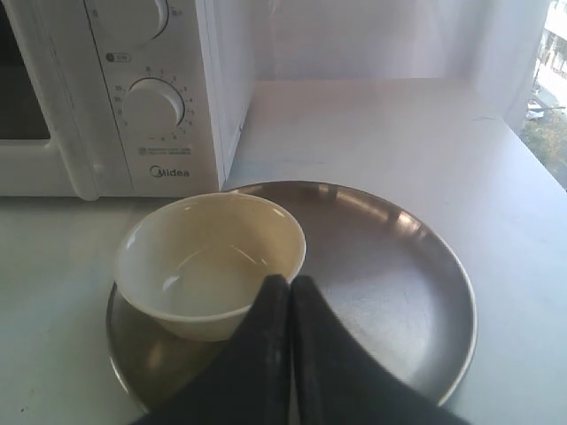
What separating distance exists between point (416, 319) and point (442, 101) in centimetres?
43.3

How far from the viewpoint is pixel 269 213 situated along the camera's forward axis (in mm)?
347

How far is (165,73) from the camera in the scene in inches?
13.61

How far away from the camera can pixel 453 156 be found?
1.705 feet

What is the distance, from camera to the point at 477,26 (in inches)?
27.64

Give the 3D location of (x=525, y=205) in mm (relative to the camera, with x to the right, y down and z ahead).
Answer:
(242, 11, 439)

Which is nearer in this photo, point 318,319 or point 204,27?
point 318,319

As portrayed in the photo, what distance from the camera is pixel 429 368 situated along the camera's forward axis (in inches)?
11.13

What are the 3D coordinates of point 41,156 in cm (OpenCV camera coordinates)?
(-22.5, -3.6, 41.1)

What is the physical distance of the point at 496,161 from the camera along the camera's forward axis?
51.0cm

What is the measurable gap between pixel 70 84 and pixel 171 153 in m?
0.096

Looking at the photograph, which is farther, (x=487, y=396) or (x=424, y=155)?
(x=424, y=155)

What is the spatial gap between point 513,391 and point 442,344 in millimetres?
48

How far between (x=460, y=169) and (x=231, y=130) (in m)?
0.261

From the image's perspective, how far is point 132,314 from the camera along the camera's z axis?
312 millimetres

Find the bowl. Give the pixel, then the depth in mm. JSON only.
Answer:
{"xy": [208, 260], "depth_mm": 362}

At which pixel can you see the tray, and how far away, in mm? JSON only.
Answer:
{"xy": [390, 283], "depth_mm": 344}

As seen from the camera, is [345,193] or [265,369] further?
[345,193]

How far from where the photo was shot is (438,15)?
2.287ft
